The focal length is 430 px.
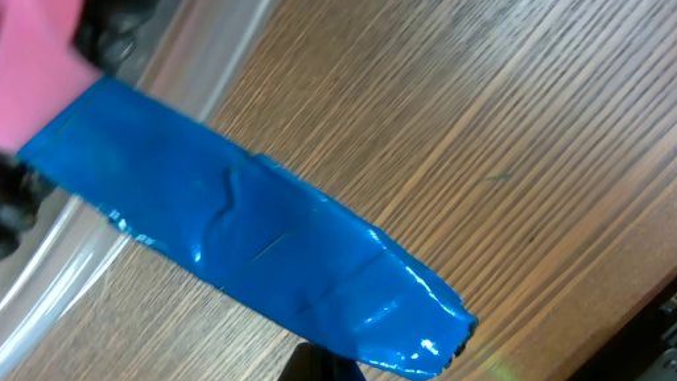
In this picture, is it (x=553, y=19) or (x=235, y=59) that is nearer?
(x=235, y=59)

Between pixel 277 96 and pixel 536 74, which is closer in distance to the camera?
pixel 277 96

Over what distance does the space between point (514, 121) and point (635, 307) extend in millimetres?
194

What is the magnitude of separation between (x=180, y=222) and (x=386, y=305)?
4.0cm

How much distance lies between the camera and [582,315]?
273 millimetres

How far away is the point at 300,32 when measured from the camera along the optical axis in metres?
0.14

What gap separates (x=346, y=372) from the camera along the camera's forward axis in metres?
0.07

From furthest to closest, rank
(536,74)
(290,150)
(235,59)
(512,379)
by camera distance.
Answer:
(512,379) → (536,74) → (290,150) → (235,59)

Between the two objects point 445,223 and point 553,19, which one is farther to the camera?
point 445,223

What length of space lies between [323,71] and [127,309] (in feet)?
0.39

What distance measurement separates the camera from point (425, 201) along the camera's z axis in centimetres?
19.0

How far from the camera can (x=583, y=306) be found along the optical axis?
0.27 m

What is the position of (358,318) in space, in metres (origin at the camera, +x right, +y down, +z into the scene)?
(0.004, 0.023, 0.077)

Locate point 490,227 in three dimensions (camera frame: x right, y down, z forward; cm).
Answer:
(7.4, 1.8, 21.1)

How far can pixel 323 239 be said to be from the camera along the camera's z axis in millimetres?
76

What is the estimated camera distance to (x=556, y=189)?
0.702ft

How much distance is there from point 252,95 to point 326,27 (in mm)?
34

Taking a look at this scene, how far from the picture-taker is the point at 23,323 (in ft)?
0.25

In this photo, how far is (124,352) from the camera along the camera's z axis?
6.81 inches

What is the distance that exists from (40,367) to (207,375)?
0.222 ft

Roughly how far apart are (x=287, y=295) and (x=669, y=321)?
12.28 inches

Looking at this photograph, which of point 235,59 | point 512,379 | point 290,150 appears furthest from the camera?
point 512,379

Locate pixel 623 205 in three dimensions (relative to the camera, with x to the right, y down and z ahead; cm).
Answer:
(15.5, 0.8, 23.7)
